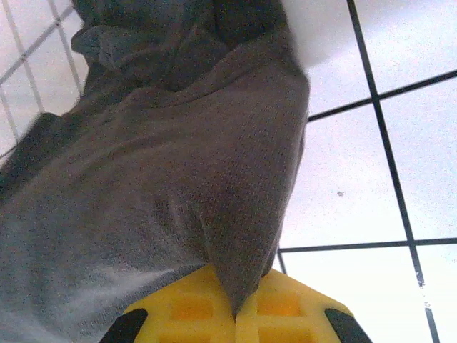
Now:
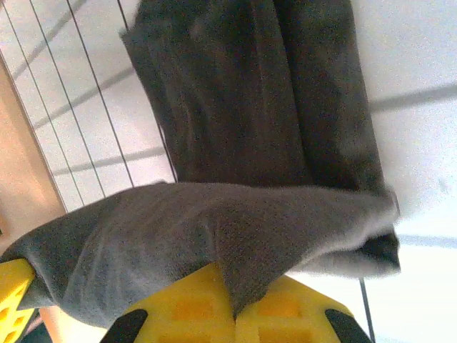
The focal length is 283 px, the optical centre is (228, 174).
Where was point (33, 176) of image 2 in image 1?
out of view
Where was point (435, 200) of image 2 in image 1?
[337, 208]
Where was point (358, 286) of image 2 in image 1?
hidden
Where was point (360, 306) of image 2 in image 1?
hidden
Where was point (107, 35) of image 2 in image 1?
[56, 77]
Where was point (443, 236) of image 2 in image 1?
[349, 241]
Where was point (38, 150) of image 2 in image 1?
out of view
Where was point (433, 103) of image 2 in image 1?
[322, 123]
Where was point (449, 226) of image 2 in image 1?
[352, 231]
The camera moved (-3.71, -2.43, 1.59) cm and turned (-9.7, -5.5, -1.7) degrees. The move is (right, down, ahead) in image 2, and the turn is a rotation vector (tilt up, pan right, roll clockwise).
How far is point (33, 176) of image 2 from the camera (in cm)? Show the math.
In image 1: out of view, so can't triangulate
Estimated depth ≈ 62.3 cm
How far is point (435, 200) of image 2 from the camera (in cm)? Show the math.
In image 1: (337, 208)
Lens distortion: small
With the camera's turn undone = (337, 208) rotated by (9.7, 5.5, 1.7) degrees = (368, 164)
Parallax in x = 368 − 435 = -67 px
Pixels from centre = 368 − 228 = 140 px
Depth = (focal length × move right − pixels from centre × move ahead) ÷ parallax = (283 × (-3.71) − 140 × 1.59) ÷ (-67) = (-1049.93 − 222.6) ÷ (-67) = -1272.53 ÷ (-67) = 19.0 cm
